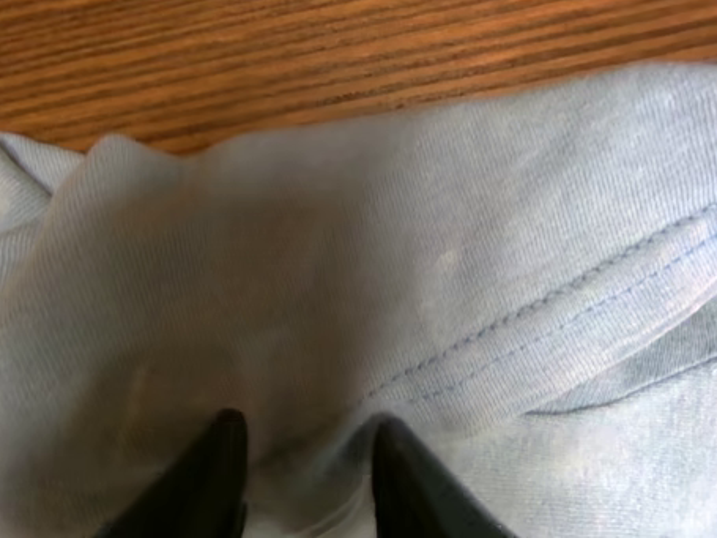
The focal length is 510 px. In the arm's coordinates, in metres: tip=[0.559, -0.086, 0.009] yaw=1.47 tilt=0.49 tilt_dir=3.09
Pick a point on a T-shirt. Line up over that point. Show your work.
T-shirt: pixel (440, 270)
Where the gripper would land: (310, 436)
Offset right in the image ≈ 0.023 m
Offset up in the image ≈ 0.031 m
Image right, in the arm's axes = (cos(yaw), sin(yaw)) = (cos(1.47), sin(1.47)) = (0.101, 0.995)
Image up, in the arm's axes = (-sin(yaw), cos(yaw)) = (-0.995, 0.101)
Move = offset right · image right + offset up · image up = 0.023 · (0.101, 0.995) + 0.031 · (-0.995, 0.101) = (-0.029, 0.026) m
New position = tip + move = (0.559, -0.086) + (-0.029, 0.026) = (0.530, -0.060) m
Length of the move = √((-0.029)² + 0.026²) = 0.039 m
Lined up before moving (within 0.02 m)? 0.039 ≥ 0.02, so no
